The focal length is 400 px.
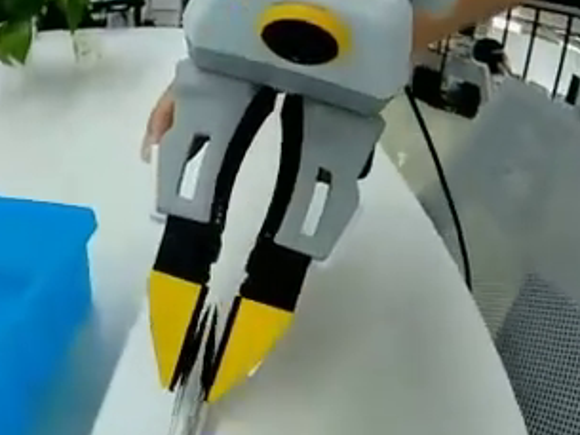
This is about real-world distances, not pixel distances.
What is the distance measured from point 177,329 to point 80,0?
631 mm

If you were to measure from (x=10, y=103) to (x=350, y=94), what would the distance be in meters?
0.569

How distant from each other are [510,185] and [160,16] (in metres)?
6.122

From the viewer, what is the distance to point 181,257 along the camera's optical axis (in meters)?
0.144

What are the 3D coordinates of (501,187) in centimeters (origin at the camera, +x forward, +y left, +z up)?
(34.5, -20.4, 3.4)

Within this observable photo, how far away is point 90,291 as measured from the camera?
0.191m

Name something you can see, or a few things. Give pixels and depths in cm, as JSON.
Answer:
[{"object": "tweezers", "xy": [185, 409], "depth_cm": 15.1}]

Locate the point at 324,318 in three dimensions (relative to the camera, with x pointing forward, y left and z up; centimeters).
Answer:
(22.6, -2.1, -5.7)

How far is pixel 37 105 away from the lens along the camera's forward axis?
0.477 meters

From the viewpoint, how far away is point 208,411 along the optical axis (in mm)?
157

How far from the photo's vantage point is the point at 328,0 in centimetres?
9.8

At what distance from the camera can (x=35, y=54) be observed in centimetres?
86.7

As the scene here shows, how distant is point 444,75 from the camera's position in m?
4.584

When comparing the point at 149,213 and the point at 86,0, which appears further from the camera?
the point at 86,0

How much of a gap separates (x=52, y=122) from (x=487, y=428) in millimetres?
524

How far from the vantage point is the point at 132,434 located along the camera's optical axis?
0.138m

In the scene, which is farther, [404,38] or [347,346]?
[347,346]

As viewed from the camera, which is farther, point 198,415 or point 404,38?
point 198,415
